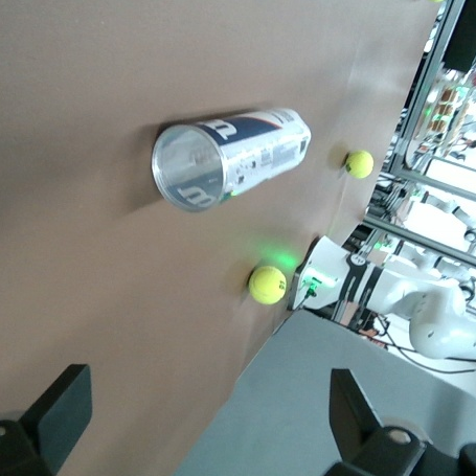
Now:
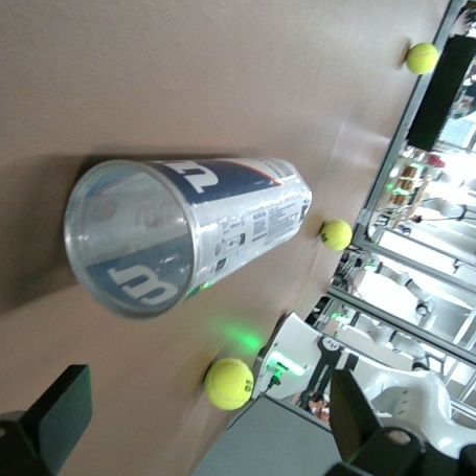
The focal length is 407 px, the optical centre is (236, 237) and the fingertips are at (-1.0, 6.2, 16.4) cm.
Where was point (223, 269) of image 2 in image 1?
[243, 183]
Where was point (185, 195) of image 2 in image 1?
[217, 141]
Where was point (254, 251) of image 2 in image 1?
[265, 173]
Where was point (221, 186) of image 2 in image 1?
[238, 134]
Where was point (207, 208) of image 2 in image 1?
[230, 148]
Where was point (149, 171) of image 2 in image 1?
[195, 129]
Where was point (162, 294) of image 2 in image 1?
[209, 201]
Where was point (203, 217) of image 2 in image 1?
[228, 153]
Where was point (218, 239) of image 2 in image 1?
[237, 164]
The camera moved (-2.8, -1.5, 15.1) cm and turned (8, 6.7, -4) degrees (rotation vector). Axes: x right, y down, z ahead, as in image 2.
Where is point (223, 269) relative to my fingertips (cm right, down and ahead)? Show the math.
Same point in image 1: (243, 183)
Lens distortion: small
Corrected for the turn = (243, 183) rotated by (-8, -6.7, 4) degrees = (197, 239)
Parallax in y = 239 - 269 = -30 px
Pixels from centre = 239 - 237 = 2 px
Depth = (focal length × move down - pixels from centre × move ahead) / parallax = (407 × (-1.5) - 2 × 15.1) / (-30) = (-610.5 - 30.2) / (-30) = -640.7 / (-30) = 21.4 cm
Right of the camera = (x - centre x) × depth / focal length = (223 - 236) × 21.4 / 407 = -0.7 cm
Down from the camera = (y - centre y) × depth / focal length = (269 - 237) × 21.4 / 407 = 1.7 cm
From the fingertips = (right, down, depth) - fingertips = (-0.7, 1.7, 21.4) - (-1.0, 6.2, 16.4) = (0.3, -4.5, 5.0) cm
If I closed now, would that point be between the fingertips? no
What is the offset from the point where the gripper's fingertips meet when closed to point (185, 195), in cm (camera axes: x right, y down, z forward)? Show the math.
Same point in image 1: (217, 141)
Lens distortion: small, but the shift is too small to rely on once the turn is undone
Depth by eye ≈ 18.2 cm
Right of the camera = (x - centre x) × depth / focal length = (185 - 236) × 18.2 / 407 = -2.3 cm
Down from the camera = (y - centre y) × depth / focal length = (195 - 237) × 18.2 / 407 = -1.9 cm
From the fingertips = (right, down, depth) - fingertips = (-2.3, -1.9, 18.2) - (-1.0, 6.2, 16.4) = (-1.3, -8.1, 1.8) cm
If I closed now, would that point be between the fingertips? no
